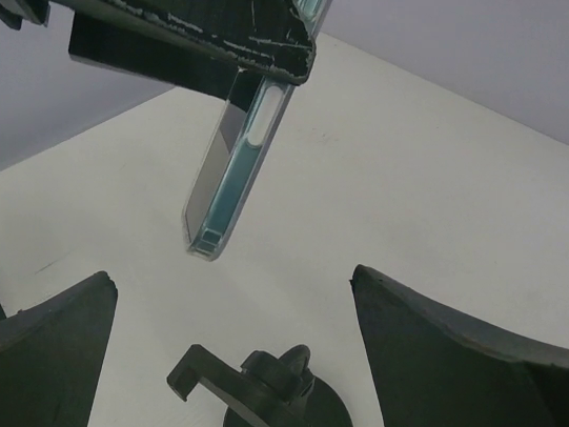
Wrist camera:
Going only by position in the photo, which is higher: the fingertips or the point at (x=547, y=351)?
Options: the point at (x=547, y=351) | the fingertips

the fingertips

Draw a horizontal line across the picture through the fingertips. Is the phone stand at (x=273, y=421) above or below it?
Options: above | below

below

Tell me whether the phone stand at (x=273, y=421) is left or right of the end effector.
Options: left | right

right

